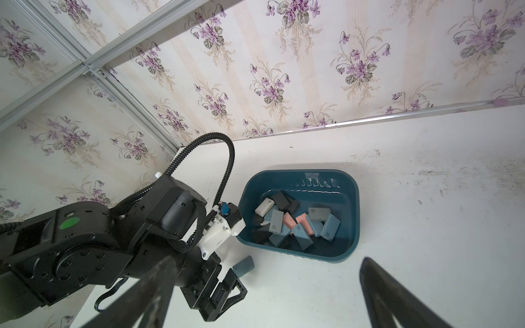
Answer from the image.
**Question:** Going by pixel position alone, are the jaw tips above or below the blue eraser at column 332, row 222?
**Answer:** below

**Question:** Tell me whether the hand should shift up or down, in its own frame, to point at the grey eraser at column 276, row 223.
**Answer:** down

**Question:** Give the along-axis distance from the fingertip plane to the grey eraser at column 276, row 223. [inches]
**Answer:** around 9.1 in

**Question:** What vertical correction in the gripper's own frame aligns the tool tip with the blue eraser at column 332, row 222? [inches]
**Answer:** down 6.7 in

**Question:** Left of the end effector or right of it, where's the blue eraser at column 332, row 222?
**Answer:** right

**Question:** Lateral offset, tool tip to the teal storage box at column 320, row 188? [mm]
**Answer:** right 124 mm

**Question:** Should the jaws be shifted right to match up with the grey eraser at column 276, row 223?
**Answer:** yes

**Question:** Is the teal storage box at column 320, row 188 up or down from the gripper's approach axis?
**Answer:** down

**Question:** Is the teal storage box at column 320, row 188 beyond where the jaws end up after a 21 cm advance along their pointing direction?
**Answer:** yes

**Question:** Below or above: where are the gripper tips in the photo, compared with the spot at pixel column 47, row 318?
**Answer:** above

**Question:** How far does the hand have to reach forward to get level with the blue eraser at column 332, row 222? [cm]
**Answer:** around 21.3 cm

